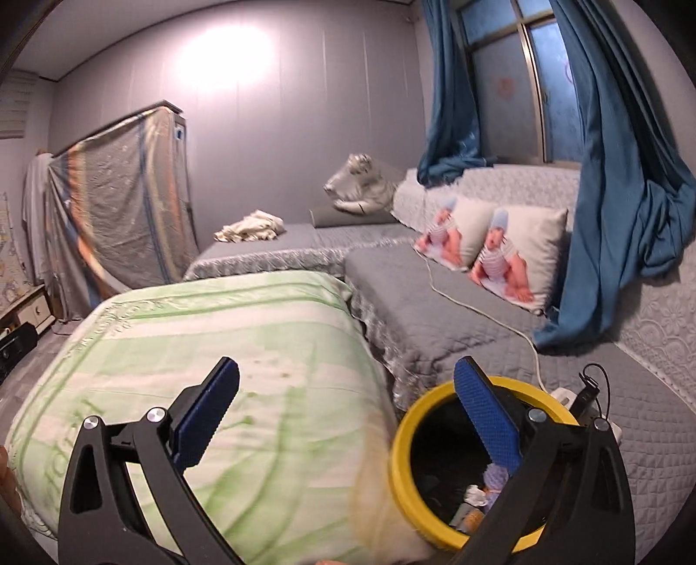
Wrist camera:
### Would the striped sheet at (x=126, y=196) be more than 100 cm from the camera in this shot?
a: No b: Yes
b

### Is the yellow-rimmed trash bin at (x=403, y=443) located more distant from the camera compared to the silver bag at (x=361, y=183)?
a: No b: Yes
a

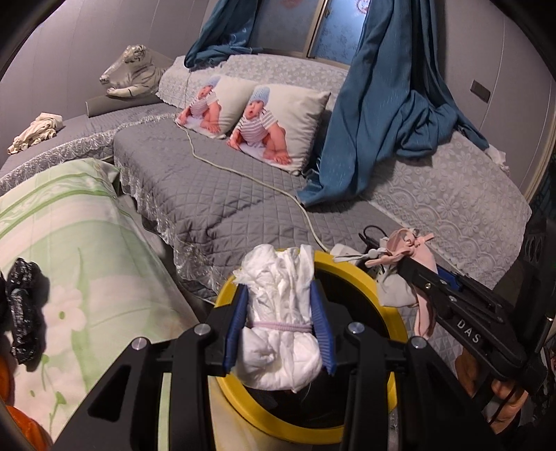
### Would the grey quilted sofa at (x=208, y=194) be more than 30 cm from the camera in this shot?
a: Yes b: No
a

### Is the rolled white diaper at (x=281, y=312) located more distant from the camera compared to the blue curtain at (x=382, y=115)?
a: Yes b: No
b

